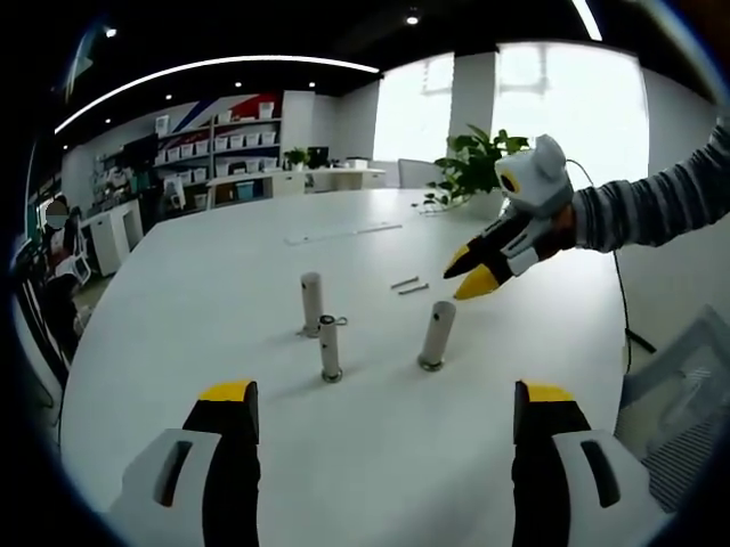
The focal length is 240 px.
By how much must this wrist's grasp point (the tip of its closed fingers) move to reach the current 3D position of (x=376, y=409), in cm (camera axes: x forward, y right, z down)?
(5.4, -0.6, 4.3)

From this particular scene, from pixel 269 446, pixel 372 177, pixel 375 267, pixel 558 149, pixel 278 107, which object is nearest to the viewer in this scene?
pixel 269 446

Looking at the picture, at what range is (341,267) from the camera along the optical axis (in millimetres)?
384

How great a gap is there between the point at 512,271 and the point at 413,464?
197 mm

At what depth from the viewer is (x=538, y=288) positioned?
367 mm

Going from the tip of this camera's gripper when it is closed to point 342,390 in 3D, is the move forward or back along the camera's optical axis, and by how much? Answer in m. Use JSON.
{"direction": "forward", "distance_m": 0.067}

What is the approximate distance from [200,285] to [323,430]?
0.297 meters

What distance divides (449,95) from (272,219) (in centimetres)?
326.9

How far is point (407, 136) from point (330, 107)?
2790mm

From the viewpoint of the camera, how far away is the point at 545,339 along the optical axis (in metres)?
0.248

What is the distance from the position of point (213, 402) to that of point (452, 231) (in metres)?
0.634

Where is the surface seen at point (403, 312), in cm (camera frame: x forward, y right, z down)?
(28.7, 2.7, 4.0)

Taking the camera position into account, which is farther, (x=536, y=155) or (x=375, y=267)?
(x=375, y=267)

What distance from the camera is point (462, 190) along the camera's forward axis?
2.501 ft

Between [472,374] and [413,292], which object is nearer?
[472,374]

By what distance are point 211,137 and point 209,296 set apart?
5.192 metres

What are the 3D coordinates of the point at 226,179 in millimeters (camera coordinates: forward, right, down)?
(2496, -2013, -1308)

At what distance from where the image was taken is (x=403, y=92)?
315.2 centimetres

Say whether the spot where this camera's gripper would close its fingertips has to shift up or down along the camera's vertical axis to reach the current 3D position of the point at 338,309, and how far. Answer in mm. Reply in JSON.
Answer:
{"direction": "up", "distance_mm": 23}

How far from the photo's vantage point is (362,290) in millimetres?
325

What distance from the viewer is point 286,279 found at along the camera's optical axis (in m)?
0.334

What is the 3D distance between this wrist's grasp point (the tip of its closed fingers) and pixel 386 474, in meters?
0.070

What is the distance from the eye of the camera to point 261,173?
107.94 inches

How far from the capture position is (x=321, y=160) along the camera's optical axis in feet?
11.178

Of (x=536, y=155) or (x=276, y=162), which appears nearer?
(x=536, y=155)

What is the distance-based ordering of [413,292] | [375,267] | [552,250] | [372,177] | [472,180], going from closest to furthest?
[552,250] < [413,292] < [375,267] < [472,180] < [372,177]

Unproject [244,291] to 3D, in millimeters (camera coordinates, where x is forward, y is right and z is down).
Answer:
(299, -189, 16)
